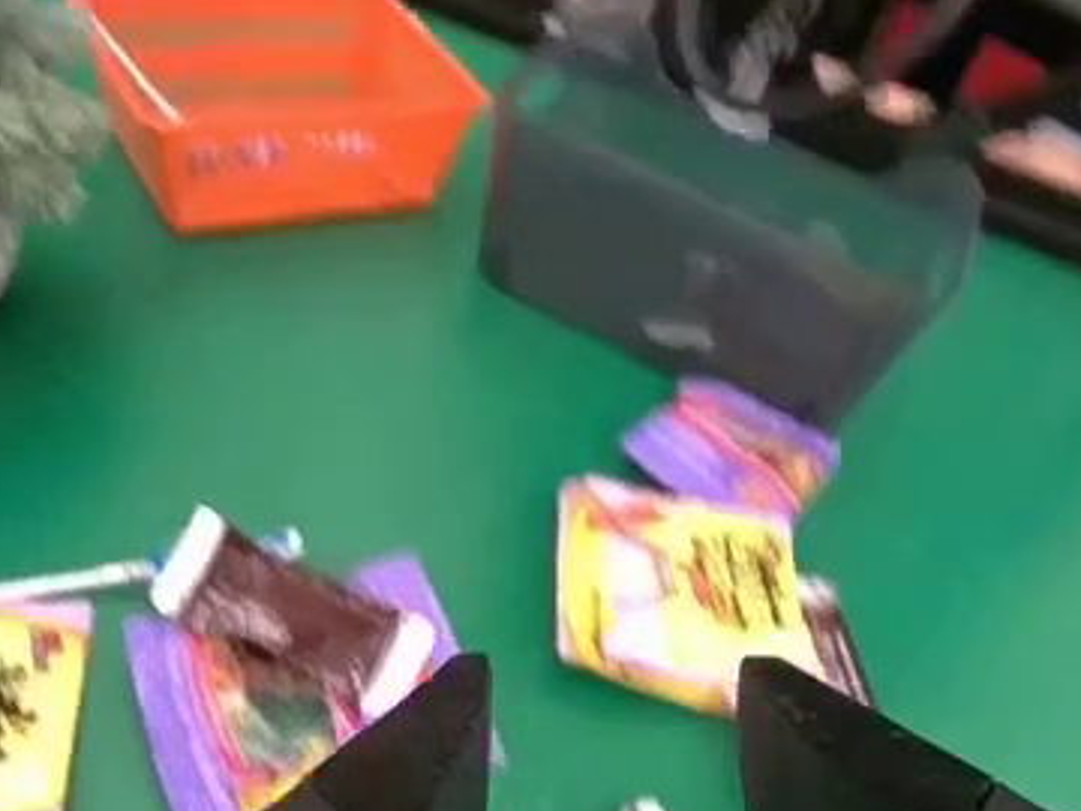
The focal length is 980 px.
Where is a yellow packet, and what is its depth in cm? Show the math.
Pixel: (677, 596)
Edges: (559, 573), (807, 629)
Size in pixels = sqrt((807 - 559)^2 + (629 - 573)^2) = 254 px
Actual size ≈ 8.6 cm
Distance = focal length * actual size / size in pixels = 980 * 8.6 / 254 = 33.2 cm
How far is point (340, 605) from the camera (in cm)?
27.9
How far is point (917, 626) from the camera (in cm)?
36.0
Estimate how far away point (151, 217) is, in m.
0.41
